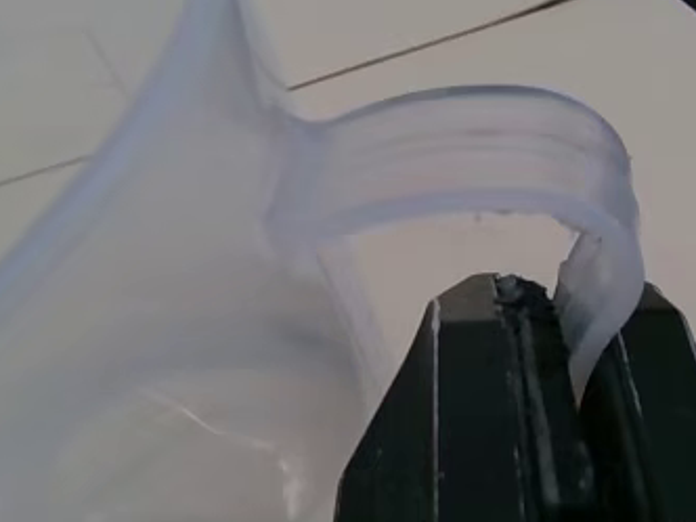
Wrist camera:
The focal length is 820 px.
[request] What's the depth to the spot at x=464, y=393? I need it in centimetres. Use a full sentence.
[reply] The spot at x=464, y=393 appears at a camera distance of 6.4 centimetres.
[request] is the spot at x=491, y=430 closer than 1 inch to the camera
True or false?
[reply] False.
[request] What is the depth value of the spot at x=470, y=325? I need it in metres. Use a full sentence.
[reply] In this image, the depth of the spot at x=470, y=325 is roughly 0.071 metres.
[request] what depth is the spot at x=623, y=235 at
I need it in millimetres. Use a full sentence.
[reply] Relative to the camera, the spot at x=623, y=235 sits at a depth of 70 millimetres.
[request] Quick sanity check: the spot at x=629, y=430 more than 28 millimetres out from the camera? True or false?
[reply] True.
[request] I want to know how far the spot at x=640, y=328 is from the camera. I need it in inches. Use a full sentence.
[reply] The spot at x=640, y=328 sits 2.6 inches from the camera.
